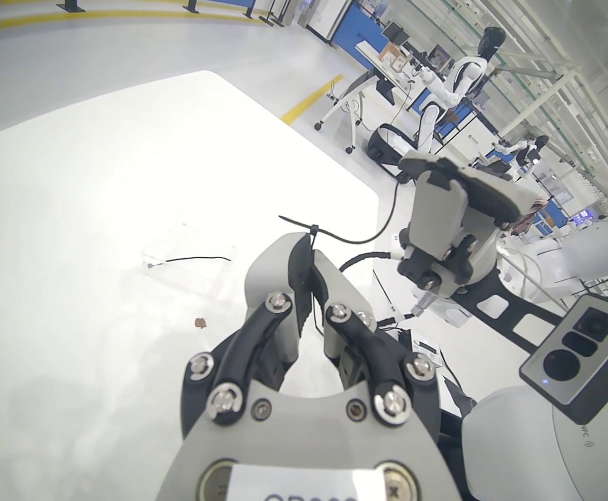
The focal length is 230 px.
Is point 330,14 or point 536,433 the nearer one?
point 536,433

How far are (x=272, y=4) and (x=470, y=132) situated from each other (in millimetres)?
3810

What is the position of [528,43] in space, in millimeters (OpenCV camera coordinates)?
(4145, -3921, 3656)

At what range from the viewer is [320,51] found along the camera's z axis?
156.12 inches

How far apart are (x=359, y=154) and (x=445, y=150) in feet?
8.525

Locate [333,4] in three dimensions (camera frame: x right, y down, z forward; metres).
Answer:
(0.433, -4.562, 3.909)

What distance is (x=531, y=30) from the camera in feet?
11.344

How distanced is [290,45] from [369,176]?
279.7 cm

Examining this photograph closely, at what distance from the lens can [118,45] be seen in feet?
4.645

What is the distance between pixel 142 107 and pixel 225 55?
8.200ft

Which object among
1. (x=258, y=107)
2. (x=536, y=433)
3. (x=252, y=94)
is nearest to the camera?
(x=536, y=433)

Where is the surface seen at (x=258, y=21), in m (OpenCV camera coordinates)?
(-0.771, -3.462, 3.215)

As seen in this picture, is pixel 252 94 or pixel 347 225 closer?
pixel 347 225

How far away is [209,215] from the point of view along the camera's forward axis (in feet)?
1.147

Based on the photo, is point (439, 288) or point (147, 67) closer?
point (439, 288)

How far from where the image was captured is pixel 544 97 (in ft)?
12.103

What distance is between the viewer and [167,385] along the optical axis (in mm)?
220

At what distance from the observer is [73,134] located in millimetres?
299

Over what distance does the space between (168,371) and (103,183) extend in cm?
25.8

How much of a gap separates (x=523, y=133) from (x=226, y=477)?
653.6cm

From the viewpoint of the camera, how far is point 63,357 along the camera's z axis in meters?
0.190

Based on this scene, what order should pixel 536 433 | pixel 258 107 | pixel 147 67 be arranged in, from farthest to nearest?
pixel 147 67
pixel 258 107
pixel 536 433

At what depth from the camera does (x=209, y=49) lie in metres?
2.050
